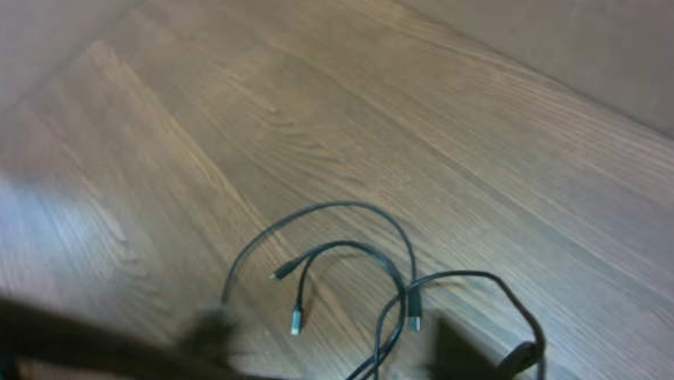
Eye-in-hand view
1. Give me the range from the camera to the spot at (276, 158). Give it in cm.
51.6 cm
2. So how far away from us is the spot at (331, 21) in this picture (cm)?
60.3 cm
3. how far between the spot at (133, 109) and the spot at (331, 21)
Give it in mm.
366 mm
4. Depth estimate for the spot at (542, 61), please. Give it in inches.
18.0 in
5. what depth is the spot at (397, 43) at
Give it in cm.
54.9 cm
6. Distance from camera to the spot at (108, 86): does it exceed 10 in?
yes
